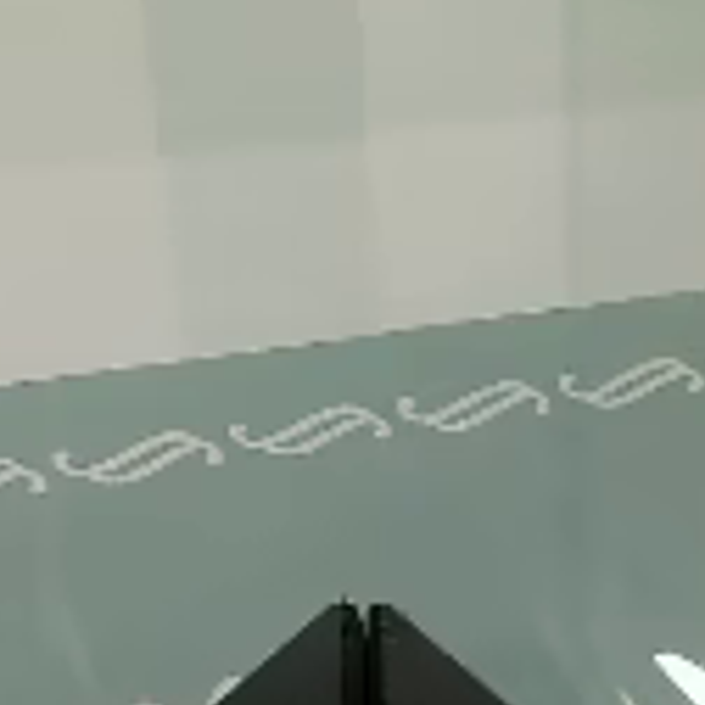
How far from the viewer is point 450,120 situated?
0.26m

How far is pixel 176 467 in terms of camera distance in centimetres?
26.5

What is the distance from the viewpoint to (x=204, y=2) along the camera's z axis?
9.50 inches

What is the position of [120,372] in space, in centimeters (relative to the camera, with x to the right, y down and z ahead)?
(-4.4, 0.4, 25.7)

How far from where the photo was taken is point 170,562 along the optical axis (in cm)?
27.1

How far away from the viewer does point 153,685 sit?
0.28 m

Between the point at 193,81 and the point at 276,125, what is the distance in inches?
0.67

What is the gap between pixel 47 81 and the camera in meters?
0.24

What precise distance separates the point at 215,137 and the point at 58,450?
6.7 centimetres

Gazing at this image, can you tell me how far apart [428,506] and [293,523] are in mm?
28

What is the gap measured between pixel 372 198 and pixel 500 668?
0.362 ft

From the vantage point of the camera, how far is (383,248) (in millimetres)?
261

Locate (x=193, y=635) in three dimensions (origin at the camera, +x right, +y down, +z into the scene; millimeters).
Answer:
(-33, 59, 277)

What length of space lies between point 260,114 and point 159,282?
0.04 m

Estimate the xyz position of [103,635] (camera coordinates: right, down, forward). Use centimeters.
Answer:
(-5.1, 5.8, 27.2)

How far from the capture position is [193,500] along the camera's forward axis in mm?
268

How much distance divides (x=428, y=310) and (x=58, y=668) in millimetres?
105

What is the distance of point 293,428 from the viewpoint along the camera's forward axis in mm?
268
